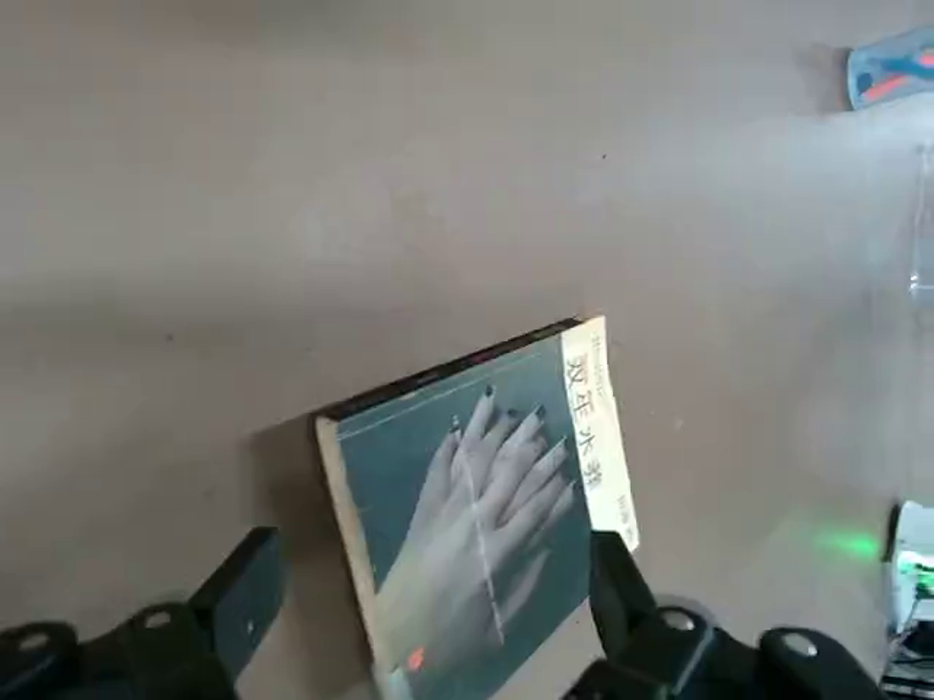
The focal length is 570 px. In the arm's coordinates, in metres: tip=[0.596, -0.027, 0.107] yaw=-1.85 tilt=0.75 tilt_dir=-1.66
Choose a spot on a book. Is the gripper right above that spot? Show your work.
Book: at (476, 496)
Spot straight below the gripper: (278, 479)
Gap right in the picture: about 0.091 m
Gap up in the picture: about -0.017 m
Picture right, in the arm's axes = (cos(yaw), sin(yaw)) = (cos(-1.85), sin(-1.85)) = (-0.276, -0.961)
Picture up, in the arm's axes = (-sin(yaw), cos(yaw)) = (0.961, -0.276)
Move = gap right * picture right + gap up * picture up = 0.091 * (-0.276, -0.961) + (-0.017) * (0.961, -0.276) = (-0.041, -0.083) m
Goal = tip + move = (0.596, -0.027) + (-0.041, -0.083) = (0.555, -0.110) m
Distance to move = sqrt((-0.041)^2 + (-0.083)^2) = 0.093 m
Lined up (within 0.02 m)? 0.093 >= 0.02, so no
